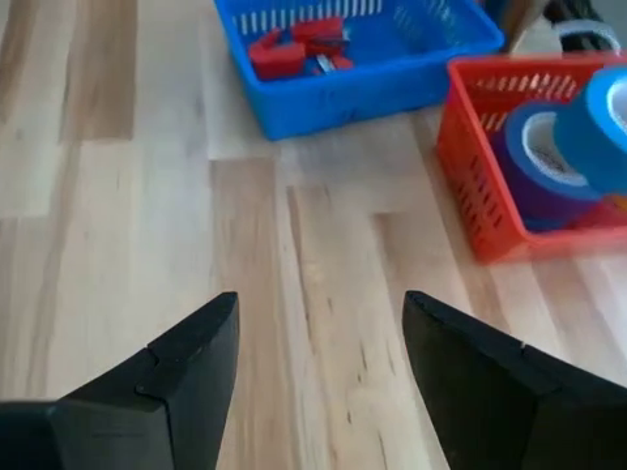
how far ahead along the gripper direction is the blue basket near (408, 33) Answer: The blue basket near (408, 33): 245 millimeters.
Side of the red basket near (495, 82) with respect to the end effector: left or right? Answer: right
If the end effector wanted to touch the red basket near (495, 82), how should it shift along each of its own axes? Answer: Go 110 millimeters to the right, 53 millimeters up and 164 millimeters forward.
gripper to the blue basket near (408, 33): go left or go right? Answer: Right, no doubt.
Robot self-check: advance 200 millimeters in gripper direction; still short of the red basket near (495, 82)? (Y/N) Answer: N
